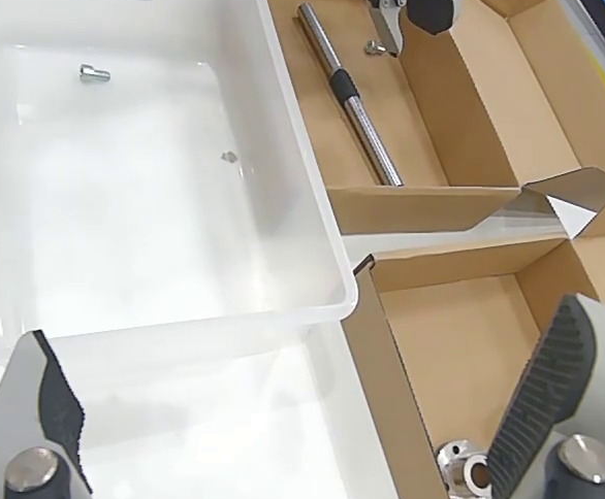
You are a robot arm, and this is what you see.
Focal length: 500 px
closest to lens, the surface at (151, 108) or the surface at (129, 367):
the surface at (129, 367)
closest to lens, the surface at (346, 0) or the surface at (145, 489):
the surface at (145, 489)
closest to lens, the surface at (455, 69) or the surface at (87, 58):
the surface at (87, 58)
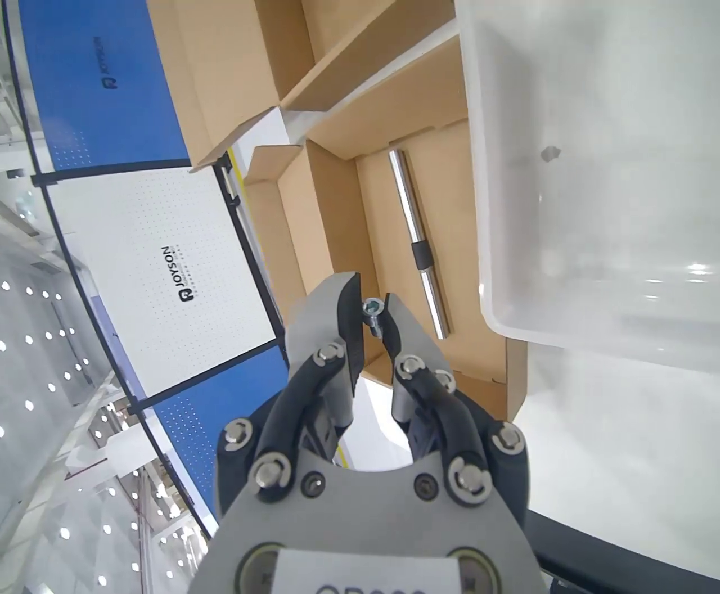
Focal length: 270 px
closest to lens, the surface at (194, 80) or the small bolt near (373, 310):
the small bolt near (373, 310)
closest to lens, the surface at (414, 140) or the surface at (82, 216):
the surface at (414, 140)
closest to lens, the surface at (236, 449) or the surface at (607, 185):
the surface at (236, 449)
